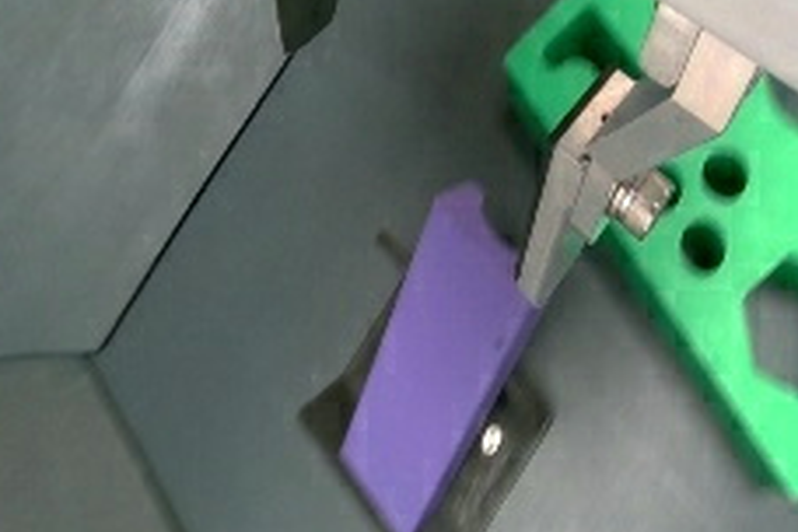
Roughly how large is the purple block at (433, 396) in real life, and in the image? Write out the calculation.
True size ≈ 15.5 cm
Edge pixels: (385, 527), (494, 235)
Size in pixels = √((494 - 385)² + (527 - 235)²) = 312 px
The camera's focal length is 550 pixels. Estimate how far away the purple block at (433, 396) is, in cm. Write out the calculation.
Depth = focal length × true size / size in pixels = 550 × 15.5 / 312 = 27.3 cm
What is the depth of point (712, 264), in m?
0.307
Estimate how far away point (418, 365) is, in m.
0.281
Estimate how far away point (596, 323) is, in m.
0.339
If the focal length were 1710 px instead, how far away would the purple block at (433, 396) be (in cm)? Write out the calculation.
Depth = focal length × true size / size in pixels = 1710 × 15.5 / 312 = 85.0 cm
